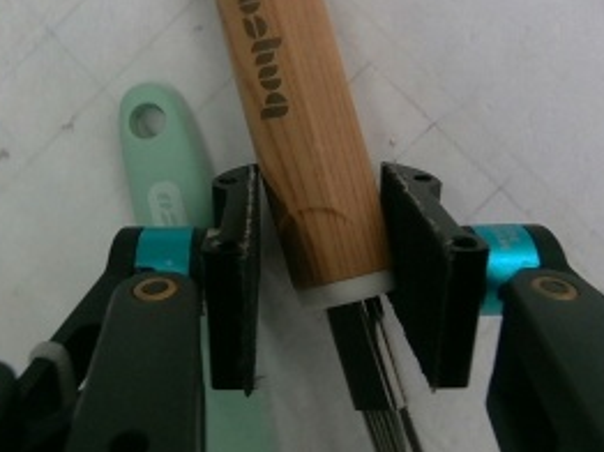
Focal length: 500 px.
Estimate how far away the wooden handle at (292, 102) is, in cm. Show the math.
Actual size: about 2.1 cm
Opposite edges: (245, 116), (347, 87)
Apparent size = sqrt((347 - 245)^2 + (116 - 87)^2) = 106 px
Distance = focal length * actual size / apparent size = 500 * 2.1 / 106 = 9.9 cm
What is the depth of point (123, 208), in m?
0.113
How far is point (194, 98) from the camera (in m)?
0.113
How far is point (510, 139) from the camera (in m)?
0.106
